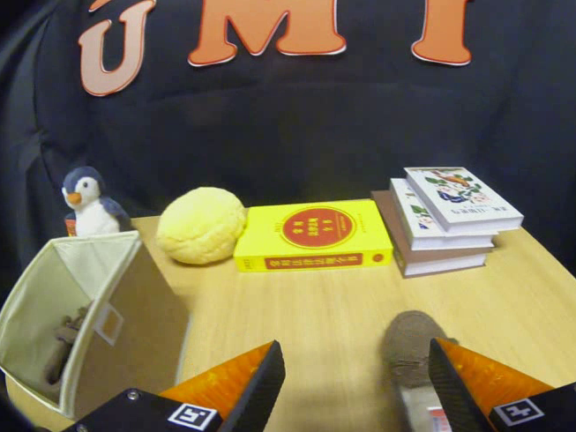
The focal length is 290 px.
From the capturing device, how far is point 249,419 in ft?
0.26

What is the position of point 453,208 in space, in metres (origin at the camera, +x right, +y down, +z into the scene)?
(0.262, -0.016, 0.407)

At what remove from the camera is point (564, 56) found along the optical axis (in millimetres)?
390

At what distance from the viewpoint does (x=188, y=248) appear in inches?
17.99

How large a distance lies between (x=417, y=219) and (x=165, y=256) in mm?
484

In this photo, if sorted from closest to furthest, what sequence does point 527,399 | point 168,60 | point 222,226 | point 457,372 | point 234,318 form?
1. point 527,399
2. point 457,372
3. point 234,318
4. point 222,226
5. point 168,60

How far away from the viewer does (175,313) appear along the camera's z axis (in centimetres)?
34.8

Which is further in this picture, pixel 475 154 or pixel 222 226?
pixel 475 154

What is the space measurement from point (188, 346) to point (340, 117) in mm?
587

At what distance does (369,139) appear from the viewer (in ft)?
2.08

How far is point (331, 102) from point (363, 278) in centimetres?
43.9

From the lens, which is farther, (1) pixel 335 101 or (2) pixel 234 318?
(1) pixel 335 101

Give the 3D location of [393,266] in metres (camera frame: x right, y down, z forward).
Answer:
(0.170, 0.096, 0.442)

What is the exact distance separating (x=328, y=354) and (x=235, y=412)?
26.8 cm

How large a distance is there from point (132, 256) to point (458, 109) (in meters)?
0.72

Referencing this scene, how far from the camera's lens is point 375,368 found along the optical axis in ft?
0.92

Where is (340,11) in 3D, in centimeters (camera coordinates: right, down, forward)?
(7.4, -51.3, 47.3)

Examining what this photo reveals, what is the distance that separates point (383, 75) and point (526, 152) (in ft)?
1.54

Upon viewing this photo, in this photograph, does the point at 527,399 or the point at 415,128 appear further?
the point at 415,128

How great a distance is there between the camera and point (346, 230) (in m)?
0.49

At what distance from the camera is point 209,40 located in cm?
53.2

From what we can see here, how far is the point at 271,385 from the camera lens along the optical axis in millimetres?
112

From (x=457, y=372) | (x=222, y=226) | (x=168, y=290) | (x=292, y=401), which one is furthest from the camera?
(x=222, y=226)
